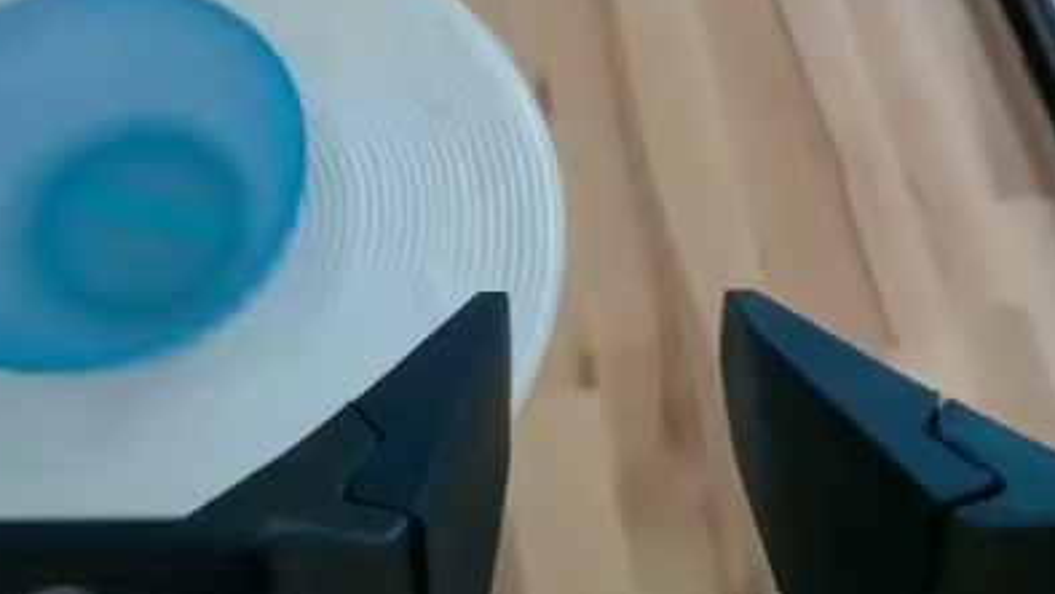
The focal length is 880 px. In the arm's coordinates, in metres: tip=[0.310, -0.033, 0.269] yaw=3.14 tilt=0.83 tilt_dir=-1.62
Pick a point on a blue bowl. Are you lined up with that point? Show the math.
Blue bowl: pixel (78, 164)
Spot straight below the gripper: (543, 542)
Offset right in the image ≈ -0.220 m
Offset up in the image ≈ 0.161 m
Image right, in the arm's axes = (cos(yaw), sin(yaw)) = (cos(3.14), sin(3.14)) = (-1.000, 0.002)
Image up, in the arm's axes = (-sin(yaw), cos(yaw)) = (-0.002, -1.000)
Move = offset right × image right + offset up × image up = -0.220 × (-1.000, 0.002) + 0.161 × (-0.002, -1.000) = (0.220, -0.161) m
New position = tip + move = (0.310, -0.033) + (0.220, -0.161) = (0.530, -0.194) m
Length of the move = √(0.220² + (-0.161)²) = 0.273 m
Lined up (within 0.02 m)? 0.273 ≥ 0.02, so no
